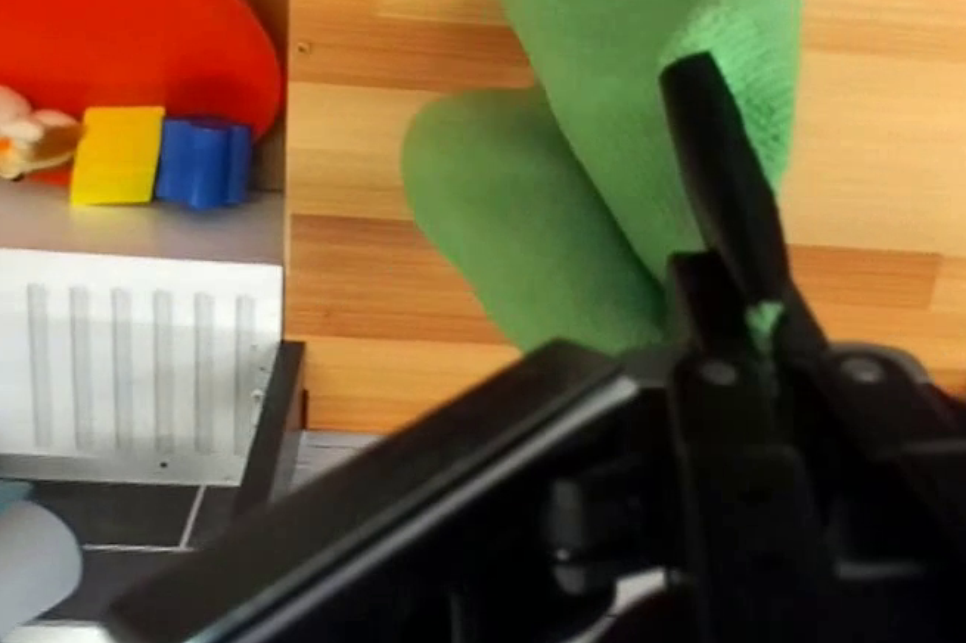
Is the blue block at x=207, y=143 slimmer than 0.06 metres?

yes

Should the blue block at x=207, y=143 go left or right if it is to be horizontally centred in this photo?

right

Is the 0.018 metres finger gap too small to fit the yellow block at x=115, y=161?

yes

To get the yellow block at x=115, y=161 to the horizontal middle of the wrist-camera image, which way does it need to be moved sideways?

right

